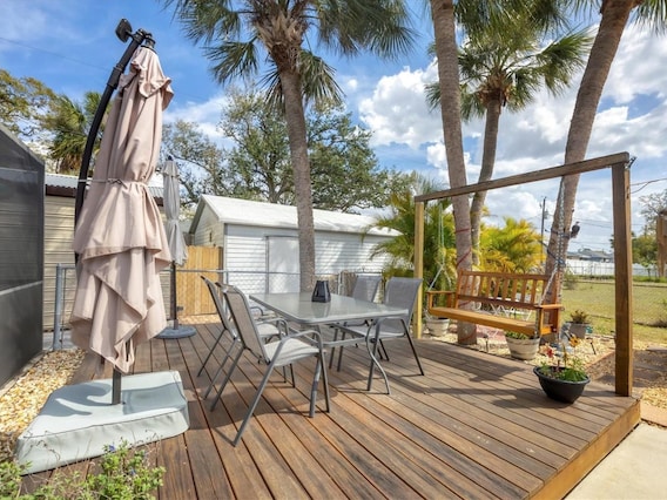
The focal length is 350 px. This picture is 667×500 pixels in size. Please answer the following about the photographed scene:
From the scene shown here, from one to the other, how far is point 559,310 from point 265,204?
30.0ft

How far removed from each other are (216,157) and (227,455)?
56.9ft

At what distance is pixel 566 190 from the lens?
510cm

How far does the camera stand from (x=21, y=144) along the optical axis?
3.66 metres

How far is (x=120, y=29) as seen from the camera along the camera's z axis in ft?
7.02

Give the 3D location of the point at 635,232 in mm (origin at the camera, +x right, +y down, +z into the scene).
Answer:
(20056, -1124, 22046)

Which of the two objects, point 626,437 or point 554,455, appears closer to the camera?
point 554,455

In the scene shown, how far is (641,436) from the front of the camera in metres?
2.55

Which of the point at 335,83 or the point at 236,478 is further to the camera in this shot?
the point at 335,83

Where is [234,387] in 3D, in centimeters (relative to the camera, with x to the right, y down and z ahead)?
(-83, 116, 294)

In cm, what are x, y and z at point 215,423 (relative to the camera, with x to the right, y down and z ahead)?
(-77, 114, 230)

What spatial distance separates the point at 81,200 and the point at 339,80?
6.63 meters

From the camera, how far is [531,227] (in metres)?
8.77

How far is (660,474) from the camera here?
2.08 m

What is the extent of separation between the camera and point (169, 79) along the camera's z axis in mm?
2106

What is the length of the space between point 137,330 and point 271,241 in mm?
7225

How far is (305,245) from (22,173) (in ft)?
13.3

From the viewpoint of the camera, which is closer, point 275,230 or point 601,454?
point 601,454

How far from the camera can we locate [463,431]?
2.18 metres

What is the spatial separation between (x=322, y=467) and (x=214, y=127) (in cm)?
1802

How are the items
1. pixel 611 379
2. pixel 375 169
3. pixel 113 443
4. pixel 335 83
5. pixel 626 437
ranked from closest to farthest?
pixel 113 443, pixel 626 437, pixel 611 379, pixel 335 83, pixel 375 169

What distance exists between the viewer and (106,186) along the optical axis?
198 cm

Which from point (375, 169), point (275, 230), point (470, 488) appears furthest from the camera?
point (375, 169)
